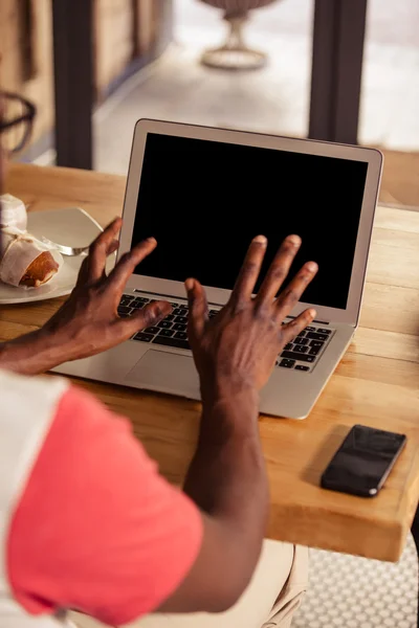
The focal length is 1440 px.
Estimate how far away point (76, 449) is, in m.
1.202
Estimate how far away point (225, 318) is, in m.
1.591
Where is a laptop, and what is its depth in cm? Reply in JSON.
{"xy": [219, 236], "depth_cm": 185.5}
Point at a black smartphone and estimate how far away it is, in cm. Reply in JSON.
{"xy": [362, 462], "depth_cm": 156.4}
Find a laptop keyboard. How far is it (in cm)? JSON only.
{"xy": [178, 334], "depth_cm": 180.2}
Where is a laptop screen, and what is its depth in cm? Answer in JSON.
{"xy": [243, 208], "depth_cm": 184.1}
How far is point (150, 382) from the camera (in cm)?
170.8
